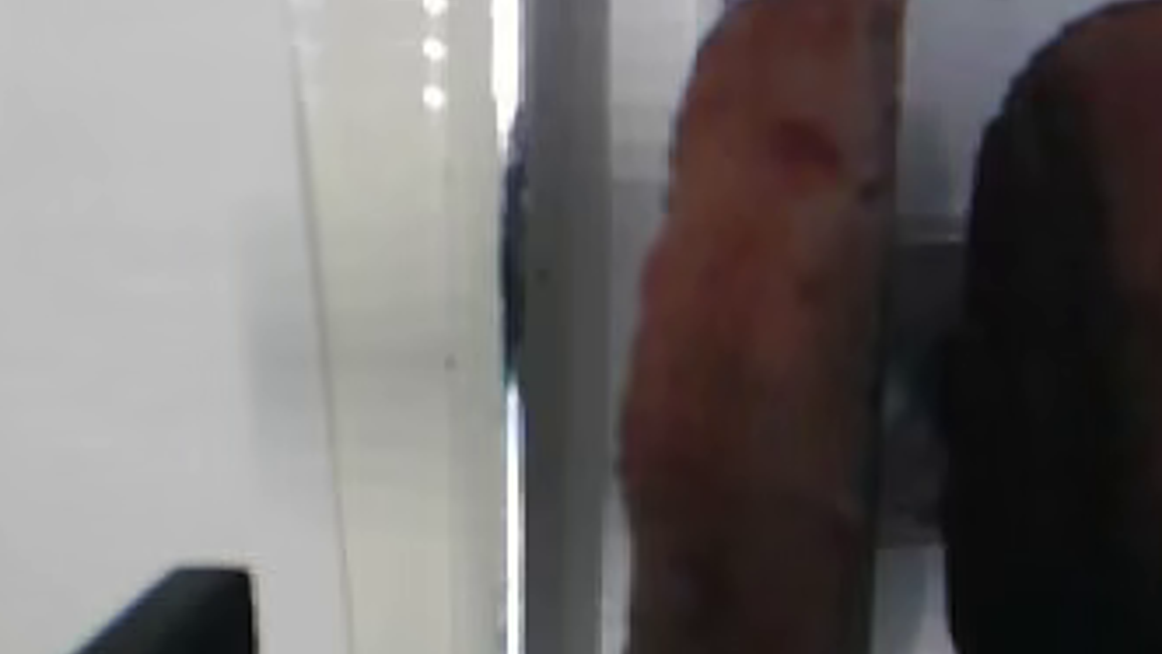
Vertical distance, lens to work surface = 0.191 meters.
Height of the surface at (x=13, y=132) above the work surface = 0.000 meters.
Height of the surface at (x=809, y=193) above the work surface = 0.077 meters.
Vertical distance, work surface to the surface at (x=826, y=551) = 0.088 meters.
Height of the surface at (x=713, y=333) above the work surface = 0.082 meters.
